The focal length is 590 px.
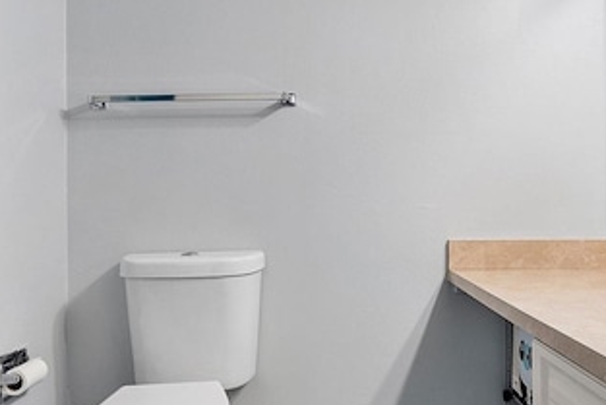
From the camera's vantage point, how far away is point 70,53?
195cm

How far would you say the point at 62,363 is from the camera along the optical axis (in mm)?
1910

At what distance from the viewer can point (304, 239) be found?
1901mm

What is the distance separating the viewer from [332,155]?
1.89 metres

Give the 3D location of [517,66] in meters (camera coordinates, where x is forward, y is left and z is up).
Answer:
(1.87, -0.69, 0.43)

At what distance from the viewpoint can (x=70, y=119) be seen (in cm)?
195

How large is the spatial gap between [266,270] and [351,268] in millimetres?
272

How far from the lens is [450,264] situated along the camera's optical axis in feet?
6.08

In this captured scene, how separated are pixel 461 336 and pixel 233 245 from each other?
2.60 feet

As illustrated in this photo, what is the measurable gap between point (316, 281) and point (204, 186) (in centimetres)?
47

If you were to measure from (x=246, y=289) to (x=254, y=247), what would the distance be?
0.18 metres

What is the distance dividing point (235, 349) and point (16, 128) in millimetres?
862

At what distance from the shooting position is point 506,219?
187 cm

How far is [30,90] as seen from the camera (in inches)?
67.9

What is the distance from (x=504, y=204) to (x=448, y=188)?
19 cm

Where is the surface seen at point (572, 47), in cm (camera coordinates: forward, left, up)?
(187, -87, 50)

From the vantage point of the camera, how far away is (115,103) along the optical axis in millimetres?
1922

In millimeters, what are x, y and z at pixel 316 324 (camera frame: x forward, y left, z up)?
(1895, -48, -392)
